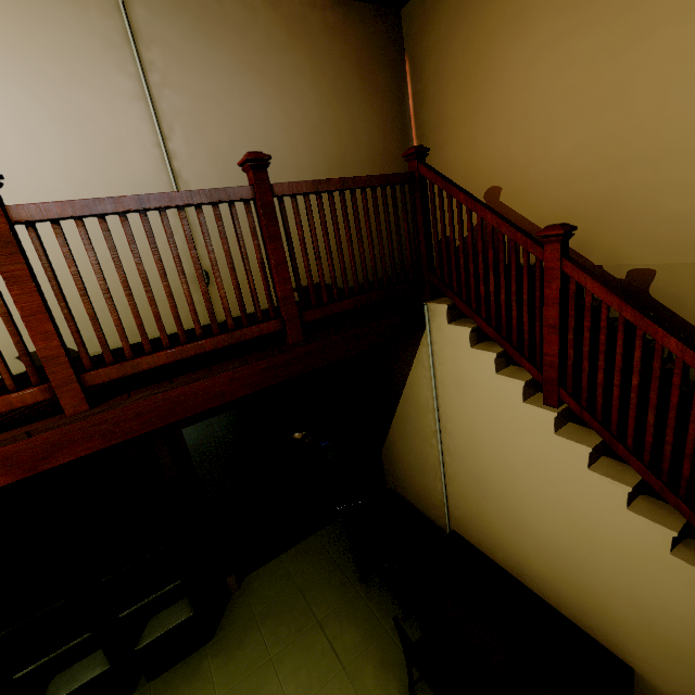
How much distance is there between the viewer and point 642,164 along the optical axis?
2533 millimetres

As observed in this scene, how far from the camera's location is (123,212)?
64.1 inches

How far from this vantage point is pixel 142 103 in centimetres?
276

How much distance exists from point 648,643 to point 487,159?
3.91 metres

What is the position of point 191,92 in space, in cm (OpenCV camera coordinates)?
(-131, -214, 292)

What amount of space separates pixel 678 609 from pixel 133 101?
4.82 meters

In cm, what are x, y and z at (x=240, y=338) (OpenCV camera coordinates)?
(-62, -5, 201)

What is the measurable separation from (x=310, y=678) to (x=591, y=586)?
248 centimetres

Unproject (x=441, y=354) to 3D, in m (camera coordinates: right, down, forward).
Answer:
(0.74, 0.06, 2.72)

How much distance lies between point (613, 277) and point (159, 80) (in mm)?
4036

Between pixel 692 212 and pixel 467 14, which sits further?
pixel 467 14

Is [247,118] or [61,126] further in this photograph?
[247,118]

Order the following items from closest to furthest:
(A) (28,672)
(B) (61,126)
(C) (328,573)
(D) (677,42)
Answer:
(D) (677,42), (B) (61,126), (A) (28,672), (C) (328,573)

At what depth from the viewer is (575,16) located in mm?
2598

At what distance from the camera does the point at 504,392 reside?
2.32 m

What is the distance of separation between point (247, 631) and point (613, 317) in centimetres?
458

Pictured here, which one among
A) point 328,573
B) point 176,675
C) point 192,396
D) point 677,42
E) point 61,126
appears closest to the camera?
point 192,396

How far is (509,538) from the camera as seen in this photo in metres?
2.70

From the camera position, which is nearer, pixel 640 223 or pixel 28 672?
pixel 640 223

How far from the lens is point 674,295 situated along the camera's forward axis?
2602mm

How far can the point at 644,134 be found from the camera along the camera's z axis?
247 centimetres

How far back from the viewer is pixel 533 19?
9.24 feet

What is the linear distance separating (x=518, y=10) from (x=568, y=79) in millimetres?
772
